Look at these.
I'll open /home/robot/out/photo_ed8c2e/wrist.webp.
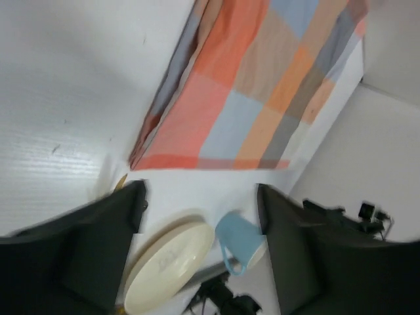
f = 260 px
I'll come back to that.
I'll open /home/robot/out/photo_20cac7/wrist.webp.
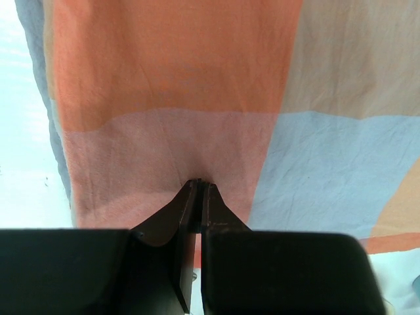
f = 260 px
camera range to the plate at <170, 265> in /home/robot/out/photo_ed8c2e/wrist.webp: 499 millimeters
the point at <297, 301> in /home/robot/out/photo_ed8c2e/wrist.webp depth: 88 millimeters
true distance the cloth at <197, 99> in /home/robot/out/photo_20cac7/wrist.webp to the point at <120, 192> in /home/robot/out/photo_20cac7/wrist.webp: 66 millimeters
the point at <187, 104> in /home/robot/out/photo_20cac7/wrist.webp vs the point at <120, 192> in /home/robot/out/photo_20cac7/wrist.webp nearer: the point at <187, 104> in /home/robot/out/photo_20cac7/wrist.webp
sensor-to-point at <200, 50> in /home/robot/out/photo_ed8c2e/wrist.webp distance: 265 millimeters
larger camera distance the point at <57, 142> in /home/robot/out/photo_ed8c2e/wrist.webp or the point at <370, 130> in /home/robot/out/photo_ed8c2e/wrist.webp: the point at <370, 130> in /home/robot/out/photo_ed8c2e/wrist.webp
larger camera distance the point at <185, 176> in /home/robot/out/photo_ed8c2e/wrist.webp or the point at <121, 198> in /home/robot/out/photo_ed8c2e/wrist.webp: the point at <185, 176> in /home/robot/out/photo_ed8c2e/wrist.webp
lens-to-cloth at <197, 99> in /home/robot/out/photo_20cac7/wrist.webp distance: 118 millimeters
